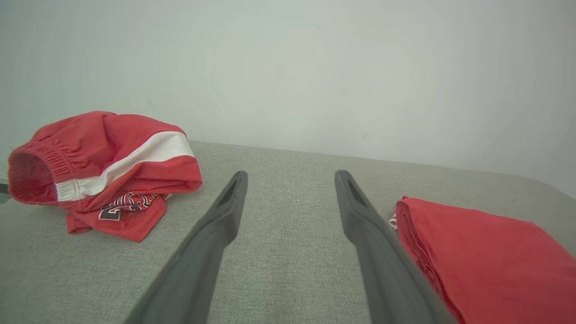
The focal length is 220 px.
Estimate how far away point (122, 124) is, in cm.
22.8
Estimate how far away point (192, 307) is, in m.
0.056
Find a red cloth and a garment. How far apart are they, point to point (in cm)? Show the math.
Red cloth: pixel (498, 269), depth ≈ 20.6 cm
Garment: pixel (102, 163), depth ≈ 21.4 cm
Difference across the image ≈ 41.3 cm
Depth difference = 21.4 − 20.6 = 0.8 cm
Straight-line distance = √(difference across the image² + depth difference²) = √(41.3² + 0.8²) = 41.3 cm
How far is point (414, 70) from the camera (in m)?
0.547
